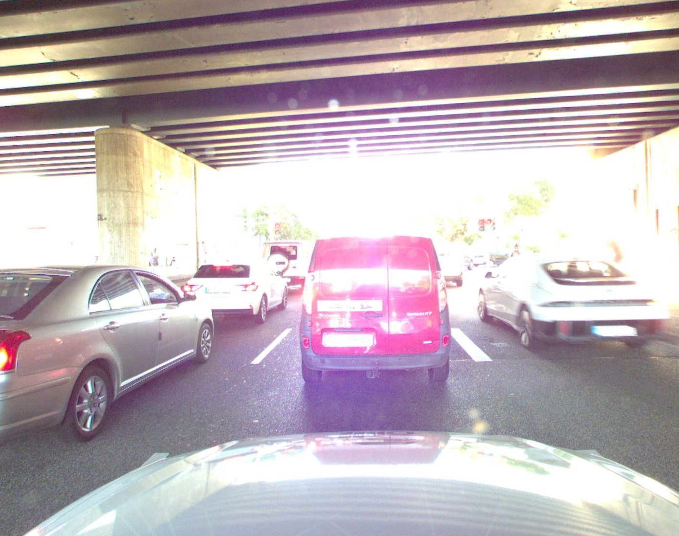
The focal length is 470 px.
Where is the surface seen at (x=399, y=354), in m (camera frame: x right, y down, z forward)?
(0.68, 0.93, 5.15)

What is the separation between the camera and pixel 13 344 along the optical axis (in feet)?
11.3

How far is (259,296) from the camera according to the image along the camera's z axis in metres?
10.3

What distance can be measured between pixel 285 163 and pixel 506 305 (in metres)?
13.4

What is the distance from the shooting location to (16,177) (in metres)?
22.7

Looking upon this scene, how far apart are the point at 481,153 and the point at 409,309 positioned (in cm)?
1472

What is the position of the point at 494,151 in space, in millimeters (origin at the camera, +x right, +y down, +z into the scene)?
(6080, -4511, 17786)

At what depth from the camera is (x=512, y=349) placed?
7153 mm

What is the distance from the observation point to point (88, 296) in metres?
4.21

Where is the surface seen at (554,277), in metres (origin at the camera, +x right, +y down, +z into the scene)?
(3.20, 0.13, 6.74)

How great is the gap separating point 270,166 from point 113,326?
16.3 m

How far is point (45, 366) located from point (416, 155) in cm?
1656

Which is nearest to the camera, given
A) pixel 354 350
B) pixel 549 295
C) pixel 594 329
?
pixel 354 350

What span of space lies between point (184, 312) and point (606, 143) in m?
17.2

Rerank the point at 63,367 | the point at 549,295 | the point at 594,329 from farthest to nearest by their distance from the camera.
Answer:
the point at 549,295 → the point at 594,329 → the point at 63,367

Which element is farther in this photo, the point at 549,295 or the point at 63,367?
the point at 549,295

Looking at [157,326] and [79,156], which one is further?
[79,156]

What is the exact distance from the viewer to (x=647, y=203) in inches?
548

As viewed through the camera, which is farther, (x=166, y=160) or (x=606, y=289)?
(x=166, y=160)

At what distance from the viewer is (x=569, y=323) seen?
233 inches

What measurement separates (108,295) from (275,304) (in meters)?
6.96

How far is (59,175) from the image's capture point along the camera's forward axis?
2219cm

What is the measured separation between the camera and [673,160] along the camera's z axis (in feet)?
41.2
